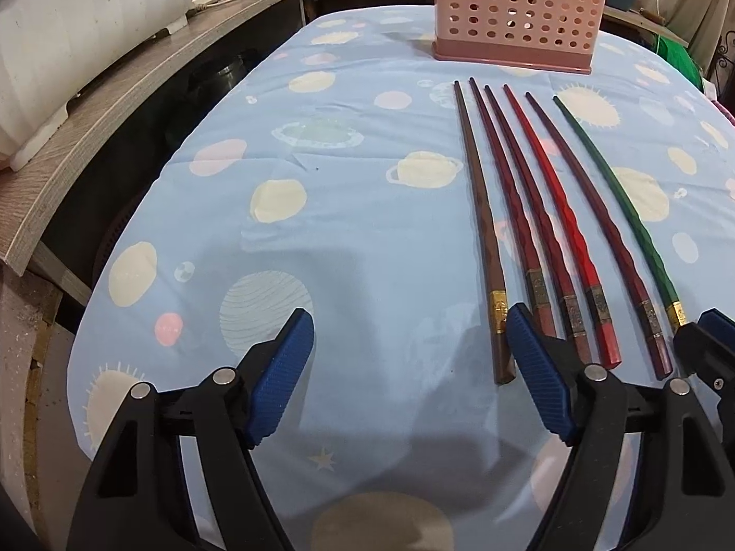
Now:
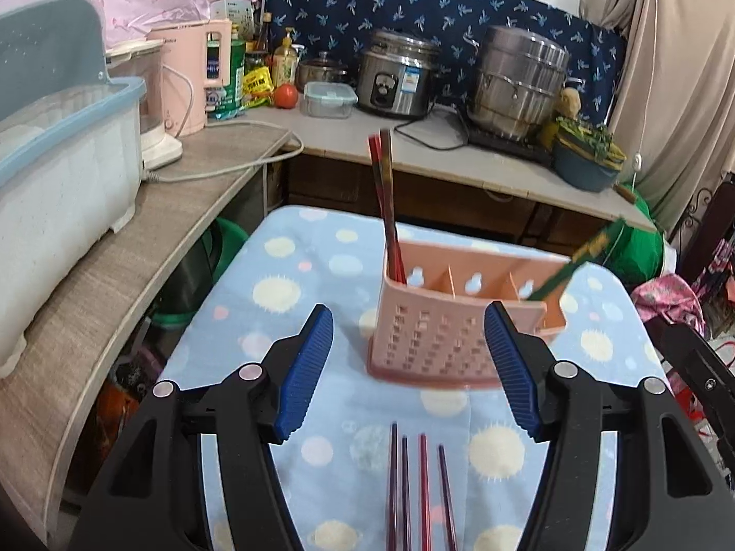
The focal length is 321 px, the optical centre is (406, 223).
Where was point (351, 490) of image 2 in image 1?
[439, 123]
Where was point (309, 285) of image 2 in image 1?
[365, 30]
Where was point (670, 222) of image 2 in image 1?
[704, 61]
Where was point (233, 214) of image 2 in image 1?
hidden
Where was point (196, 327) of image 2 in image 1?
[256, 68]
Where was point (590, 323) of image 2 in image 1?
[640, 63]
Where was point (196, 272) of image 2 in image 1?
hidden
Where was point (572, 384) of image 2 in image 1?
on the gripper
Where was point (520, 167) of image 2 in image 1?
out of view
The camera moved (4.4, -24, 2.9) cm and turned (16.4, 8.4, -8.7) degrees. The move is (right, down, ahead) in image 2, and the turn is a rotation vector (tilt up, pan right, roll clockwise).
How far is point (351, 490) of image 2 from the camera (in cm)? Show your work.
Match in image 1: (439, 123)
Lens distortion: too large to triangulate
Depth by eye ≈ 20.7 cm
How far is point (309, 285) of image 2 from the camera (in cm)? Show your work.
Match in image 1: (365, 30)
Lens distortion: too large to triangulate
Depth by eye ≈ 40.5 cm
